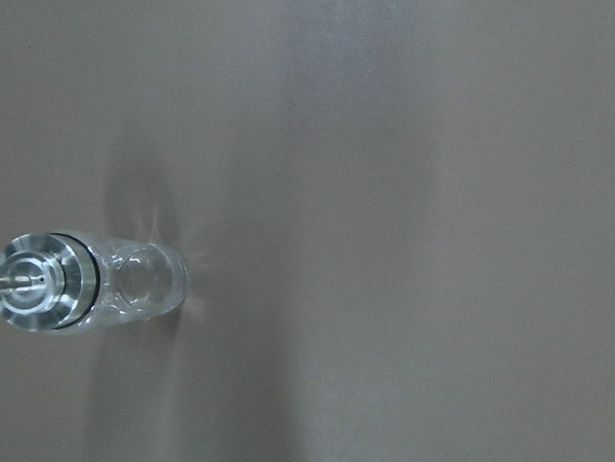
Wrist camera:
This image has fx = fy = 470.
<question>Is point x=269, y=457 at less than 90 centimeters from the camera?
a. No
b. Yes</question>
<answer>b</answer>
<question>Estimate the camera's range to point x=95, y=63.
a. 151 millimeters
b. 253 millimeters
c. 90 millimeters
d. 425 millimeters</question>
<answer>d</answer>
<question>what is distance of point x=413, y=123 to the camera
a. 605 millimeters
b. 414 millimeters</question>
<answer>b</answer>
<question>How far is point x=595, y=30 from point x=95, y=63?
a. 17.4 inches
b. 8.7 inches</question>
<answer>a</answer>
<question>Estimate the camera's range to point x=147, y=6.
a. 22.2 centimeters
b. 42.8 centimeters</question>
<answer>b</answer>
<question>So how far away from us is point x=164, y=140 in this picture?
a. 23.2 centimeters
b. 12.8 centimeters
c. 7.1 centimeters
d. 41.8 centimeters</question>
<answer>d</answer>
